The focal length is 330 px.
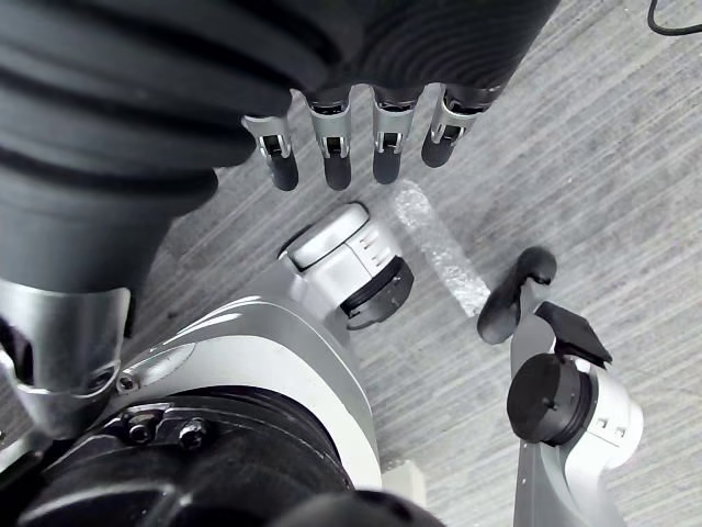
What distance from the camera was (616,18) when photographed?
1.551 ft

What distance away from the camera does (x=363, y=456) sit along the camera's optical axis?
0.187 meters

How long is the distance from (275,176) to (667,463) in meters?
0.955

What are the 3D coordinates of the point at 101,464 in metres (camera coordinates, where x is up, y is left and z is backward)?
(-0.056, 0.071, -0.097)

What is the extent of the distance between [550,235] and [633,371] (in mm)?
314

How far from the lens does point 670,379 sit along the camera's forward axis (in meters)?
0.604

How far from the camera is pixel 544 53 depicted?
1.627 ft

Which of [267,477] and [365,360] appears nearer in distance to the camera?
[267,477]

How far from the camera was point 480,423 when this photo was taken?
26.74 inches

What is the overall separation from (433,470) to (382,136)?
2.544 ft

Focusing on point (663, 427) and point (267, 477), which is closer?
point (267, 477)

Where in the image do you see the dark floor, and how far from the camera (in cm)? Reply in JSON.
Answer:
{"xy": [615, 142], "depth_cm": 51.6}

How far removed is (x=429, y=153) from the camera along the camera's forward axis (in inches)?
6.63

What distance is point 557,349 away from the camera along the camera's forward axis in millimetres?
336

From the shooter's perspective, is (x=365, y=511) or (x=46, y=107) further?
(x=365, y=511)

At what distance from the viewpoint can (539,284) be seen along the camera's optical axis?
1.713 ft

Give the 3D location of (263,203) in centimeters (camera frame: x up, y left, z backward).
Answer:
(13.4, 14.3, -61.1)

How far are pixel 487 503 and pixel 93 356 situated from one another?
892 millimetres
